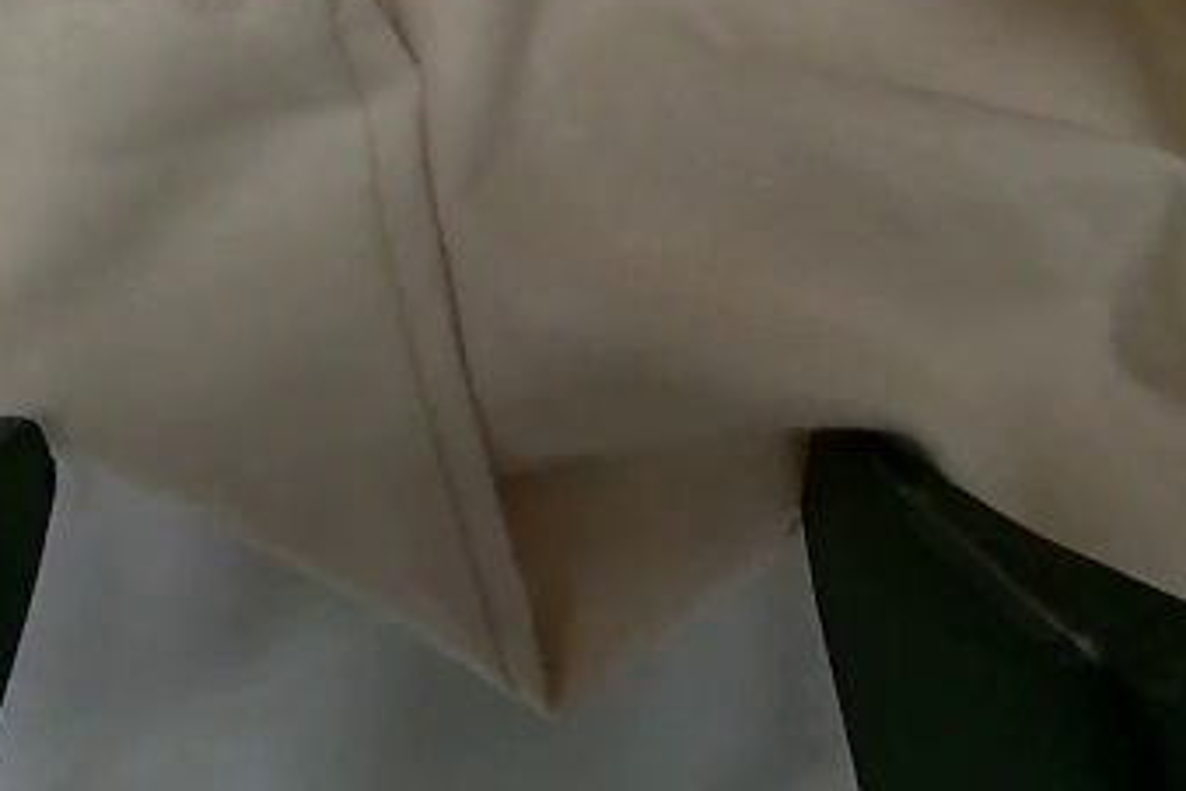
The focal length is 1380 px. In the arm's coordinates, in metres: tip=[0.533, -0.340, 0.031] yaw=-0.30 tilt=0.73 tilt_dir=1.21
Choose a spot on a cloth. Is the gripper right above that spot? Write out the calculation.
Cloth: at (1026, 40)
Spot straight below the gripper: (417, 454)
Error right in the picture ≈ 0.060 m
Error up in the picture ≈ 0.044 m
Picture right, in the arm's axes = (cos(yaw), sin(yaw)) = (cos(-0.30), sin(-0.30)) = (0.955, -0.296)
Picture up, in the arm's axes = (-sin(yaw), cos(yaw)) = (0.296, 0.955)
Move = error right · picture right + error up · picture up = 0.060 · (0.955, -0.296) + 0.044 · (0.296, 0.955) = (0.070, 0.024) m
Goal = tip + move = (0.533, -0.340) + (0.070, 0.024) = (0.603, -0.316) m
Length of the move = √(0.070² + 0.024²) = 0.074 m
Lined up (within 0.02 m)? 0.074 ≥ 0.02, so no
